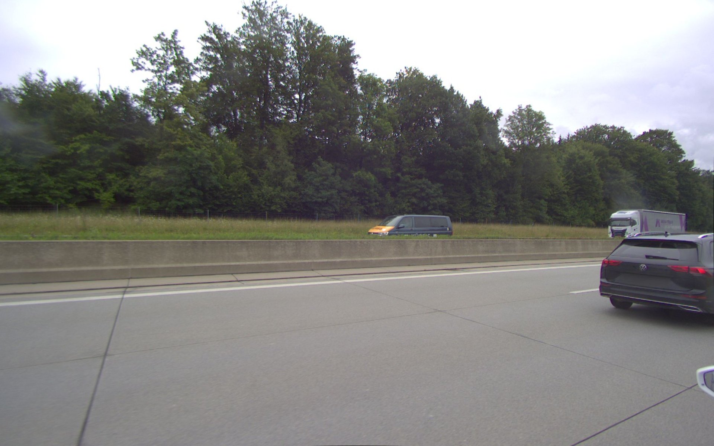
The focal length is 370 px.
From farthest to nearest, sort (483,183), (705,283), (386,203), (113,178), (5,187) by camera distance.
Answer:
(483,183), (386,203), (113,178), (5,187), (705,283)

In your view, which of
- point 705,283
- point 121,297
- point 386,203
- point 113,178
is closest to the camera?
point 705,283

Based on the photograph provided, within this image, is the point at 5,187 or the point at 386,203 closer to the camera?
the point at 5,187

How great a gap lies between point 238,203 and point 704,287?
1736 inches

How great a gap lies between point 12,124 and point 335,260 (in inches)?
1867

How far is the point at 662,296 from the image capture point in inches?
182

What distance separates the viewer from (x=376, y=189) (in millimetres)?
59488

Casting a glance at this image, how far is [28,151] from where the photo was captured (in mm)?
36359

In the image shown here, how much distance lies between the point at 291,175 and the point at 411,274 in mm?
37692

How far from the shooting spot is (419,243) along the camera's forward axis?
13951 mm

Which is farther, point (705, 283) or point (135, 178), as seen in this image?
point (135, 178)

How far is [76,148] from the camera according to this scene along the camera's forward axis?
38317 millimetres

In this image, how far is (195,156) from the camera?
133ft

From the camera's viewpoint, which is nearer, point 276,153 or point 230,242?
point 230,242

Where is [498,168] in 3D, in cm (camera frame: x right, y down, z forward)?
(2439, -956, 6416)

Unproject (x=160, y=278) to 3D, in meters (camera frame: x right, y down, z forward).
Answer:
(-4.96, 1.25, 9.10)

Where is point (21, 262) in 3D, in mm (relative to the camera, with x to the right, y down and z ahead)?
(-7499, 789, 8101)

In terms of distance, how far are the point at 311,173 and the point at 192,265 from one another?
133 feet

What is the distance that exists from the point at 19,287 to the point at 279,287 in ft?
17.4

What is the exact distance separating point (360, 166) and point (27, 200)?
39.5 metres

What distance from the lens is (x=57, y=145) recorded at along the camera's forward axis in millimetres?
38199

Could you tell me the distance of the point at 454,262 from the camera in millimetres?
14301

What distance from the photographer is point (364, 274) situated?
34.4ft
